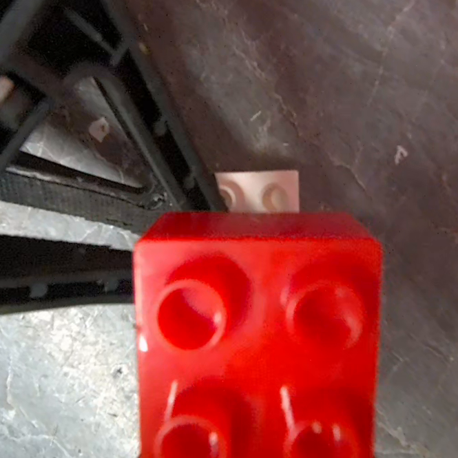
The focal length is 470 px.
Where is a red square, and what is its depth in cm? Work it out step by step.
Pixel: (259, 291)
Edge pixels: (138, 351), (377, 351)
Span in the image = 377 − 138 = 239 px
True span ≈ 3.1 cm
Depth = focal length × true span / span in the image = 470 × 3.1 / 239 = 6.1 cm
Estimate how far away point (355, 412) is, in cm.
6.2
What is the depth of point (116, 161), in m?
0.16
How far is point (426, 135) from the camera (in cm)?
16.2
